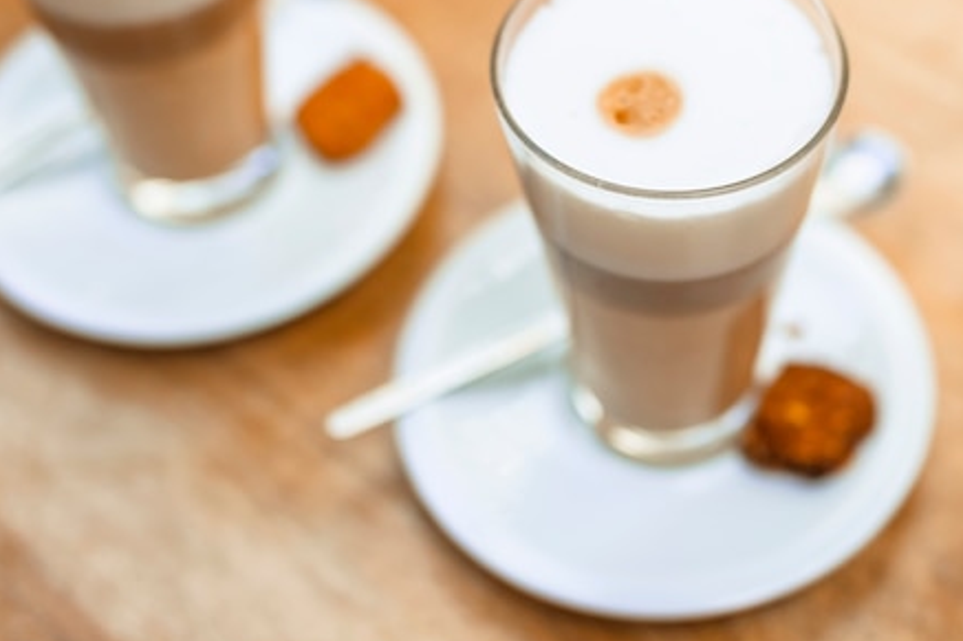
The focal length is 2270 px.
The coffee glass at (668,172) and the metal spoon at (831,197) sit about 11.9cm from each other.
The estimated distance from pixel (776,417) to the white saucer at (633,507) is 4.5cm.
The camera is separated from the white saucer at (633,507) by 60.2cm.
